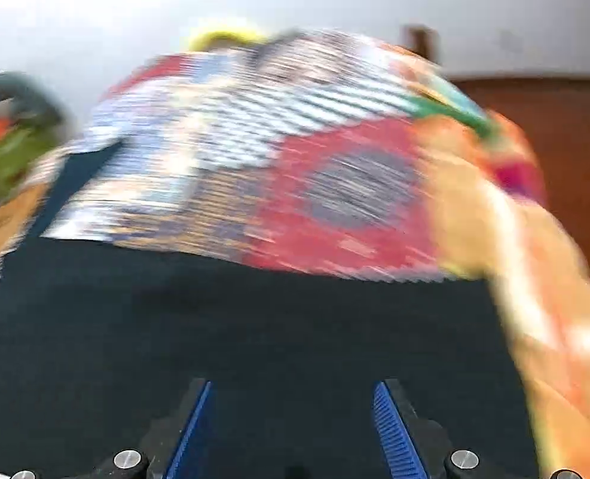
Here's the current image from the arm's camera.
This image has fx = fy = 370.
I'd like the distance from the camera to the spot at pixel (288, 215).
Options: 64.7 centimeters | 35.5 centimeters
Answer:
35.5 centimeters
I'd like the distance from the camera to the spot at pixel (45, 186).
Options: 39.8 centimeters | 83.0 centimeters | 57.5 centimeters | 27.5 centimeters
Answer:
83.0 centimeters
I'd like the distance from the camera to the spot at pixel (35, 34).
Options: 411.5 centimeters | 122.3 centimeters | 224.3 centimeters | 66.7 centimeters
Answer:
122.3 centimeters
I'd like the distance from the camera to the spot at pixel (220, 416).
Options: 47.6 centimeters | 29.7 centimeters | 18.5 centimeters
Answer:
18.5 centimeters
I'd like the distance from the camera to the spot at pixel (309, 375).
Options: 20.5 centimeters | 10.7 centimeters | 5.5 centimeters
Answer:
20.5 centimeters
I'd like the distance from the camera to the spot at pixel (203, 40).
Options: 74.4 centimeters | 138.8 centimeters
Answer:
138.8 centimeters
